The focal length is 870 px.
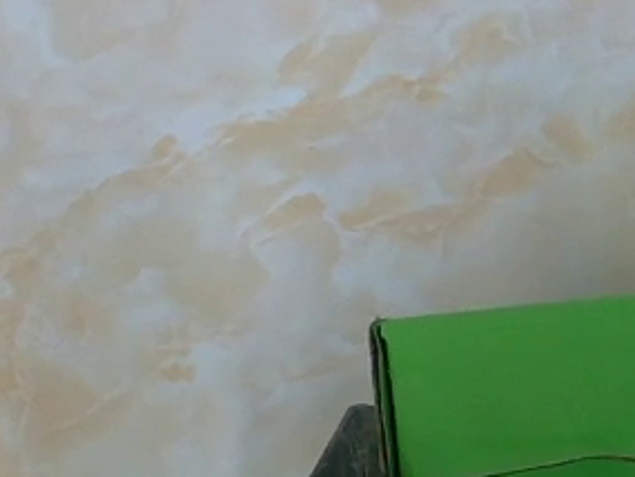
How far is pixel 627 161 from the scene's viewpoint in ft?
0.645

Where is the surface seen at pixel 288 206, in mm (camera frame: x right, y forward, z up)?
(-6, 204, 7)

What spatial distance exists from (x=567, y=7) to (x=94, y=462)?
0.152 m

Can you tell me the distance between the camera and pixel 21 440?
19.6 cm

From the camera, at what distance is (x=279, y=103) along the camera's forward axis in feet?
0.697

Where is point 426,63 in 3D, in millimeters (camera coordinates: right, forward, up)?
(26, 211, 41)

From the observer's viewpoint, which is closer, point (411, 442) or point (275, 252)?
point (411, 442)

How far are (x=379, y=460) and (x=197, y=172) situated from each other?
0.112 m

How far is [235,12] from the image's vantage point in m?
0.222

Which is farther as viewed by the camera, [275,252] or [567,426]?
[275,252]

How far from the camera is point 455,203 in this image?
0.199 metres

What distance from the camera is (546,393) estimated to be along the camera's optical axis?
0.342ft

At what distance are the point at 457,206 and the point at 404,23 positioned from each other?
0.049 meters

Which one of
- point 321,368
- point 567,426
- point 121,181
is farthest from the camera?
point 121,181

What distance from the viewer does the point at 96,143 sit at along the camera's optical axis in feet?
0.707

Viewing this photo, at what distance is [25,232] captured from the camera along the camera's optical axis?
21.1 cm

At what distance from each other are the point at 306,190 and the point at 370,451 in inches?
3.77

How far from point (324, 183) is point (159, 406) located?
2.47 inches

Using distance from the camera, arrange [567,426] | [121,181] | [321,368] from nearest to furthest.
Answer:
[567,426] → [321,368] → [121,181]

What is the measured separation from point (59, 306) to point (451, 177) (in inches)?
3.72

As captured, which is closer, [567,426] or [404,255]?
[567,426]

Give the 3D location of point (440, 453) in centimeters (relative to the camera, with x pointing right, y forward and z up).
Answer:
(1.5, 10.3, -2.6)

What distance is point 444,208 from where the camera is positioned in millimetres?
199
